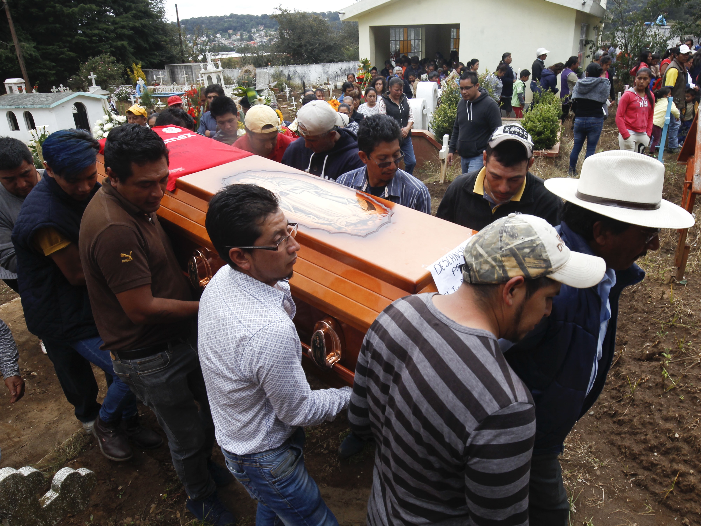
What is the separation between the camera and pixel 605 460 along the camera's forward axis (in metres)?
2.56

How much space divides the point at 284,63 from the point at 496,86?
28.6m

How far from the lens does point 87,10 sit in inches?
1115

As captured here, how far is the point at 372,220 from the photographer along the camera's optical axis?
2.21 m

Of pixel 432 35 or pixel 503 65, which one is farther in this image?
pixel 432 35

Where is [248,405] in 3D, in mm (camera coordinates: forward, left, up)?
(1549, 324, -457)

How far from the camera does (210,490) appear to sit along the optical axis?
2.26 m

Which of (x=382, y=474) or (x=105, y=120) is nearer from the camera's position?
(x=382, y=474)

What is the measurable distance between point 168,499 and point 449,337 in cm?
220

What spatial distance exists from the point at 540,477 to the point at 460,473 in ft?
2.33

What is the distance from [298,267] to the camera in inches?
82.2

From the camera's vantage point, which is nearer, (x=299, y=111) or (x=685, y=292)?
(x=299, y=111)

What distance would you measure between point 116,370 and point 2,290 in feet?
14.2

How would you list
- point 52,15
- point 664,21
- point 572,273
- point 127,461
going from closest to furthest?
1. point 572,273
2. point 127,461
3. point 664,21
4. point 52,15

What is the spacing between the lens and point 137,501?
101 inches

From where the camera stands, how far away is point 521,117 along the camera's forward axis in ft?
33.2

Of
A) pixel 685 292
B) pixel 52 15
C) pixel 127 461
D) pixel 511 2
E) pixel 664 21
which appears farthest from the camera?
pixel 52 15

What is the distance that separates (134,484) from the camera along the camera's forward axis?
8.74ft

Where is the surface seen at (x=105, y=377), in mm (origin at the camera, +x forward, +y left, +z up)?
(3652, 1814, -851)

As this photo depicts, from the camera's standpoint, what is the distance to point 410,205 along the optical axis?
2.68 m

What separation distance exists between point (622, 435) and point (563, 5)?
12.6m

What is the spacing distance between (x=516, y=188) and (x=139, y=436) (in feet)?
8.35

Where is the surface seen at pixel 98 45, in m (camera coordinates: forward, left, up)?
(28.05, 14.35, 12.41)
